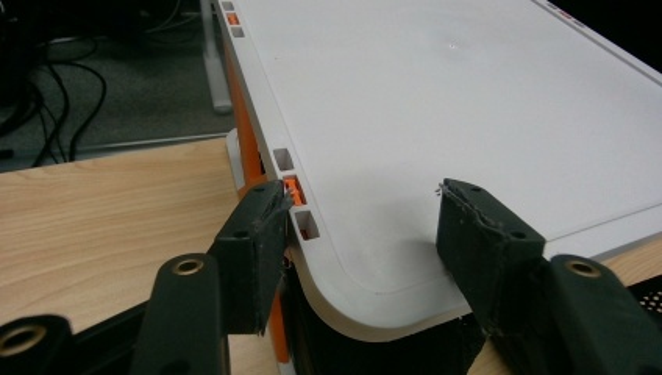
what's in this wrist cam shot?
A black two-finger gripper is held over the rounded corner of a flat white panel with orange parts, with a light wood surface below and dark cables on the floor behind.
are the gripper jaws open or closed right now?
Open.
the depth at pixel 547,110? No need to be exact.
Roughly 16 centimetres.
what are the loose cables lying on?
The cables are on the dark floor, past the edge of the wood surface.
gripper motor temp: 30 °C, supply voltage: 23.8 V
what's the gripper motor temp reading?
The gripper motor temp is 30 °C.
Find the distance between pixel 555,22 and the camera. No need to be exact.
Roughly 24 centimetres.
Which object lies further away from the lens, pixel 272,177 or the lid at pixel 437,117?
The lid at pixel 437,117.
